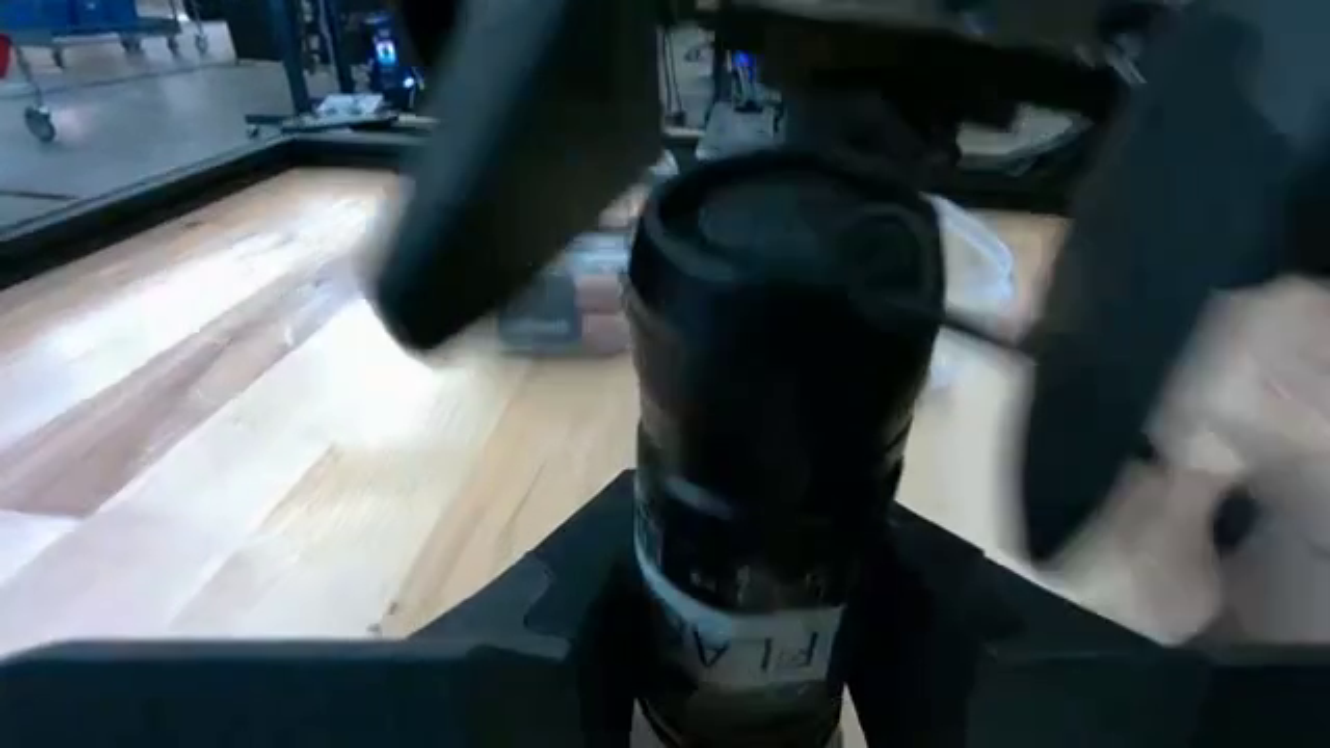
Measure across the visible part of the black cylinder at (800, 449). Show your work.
Physical span ≈ 2.6 cm
Edges: (638, 447), (902, 451)
Span in the image = √((902 − 638)² + (451 − 447)²) = 264 px
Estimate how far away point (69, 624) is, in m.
0.149
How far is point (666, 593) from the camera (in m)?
0.074
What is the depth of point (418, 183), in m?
0.065
